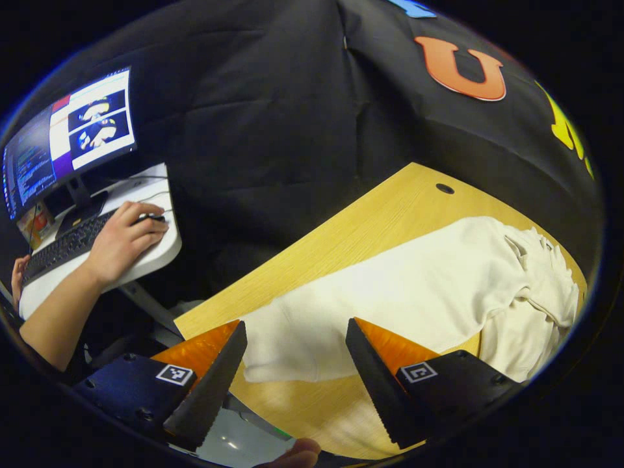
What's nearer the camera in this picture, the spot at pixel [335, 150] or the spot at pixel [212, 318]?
spot at pixel [212, 318]
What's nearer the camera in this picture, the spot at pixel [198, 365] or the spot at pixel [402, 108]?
spot at pixel [198, 365]
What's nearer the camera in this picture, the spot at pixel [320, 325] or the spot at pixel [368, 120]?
spot at pixel [320, 325]
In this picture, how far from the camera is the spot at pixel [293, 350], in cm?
16.1
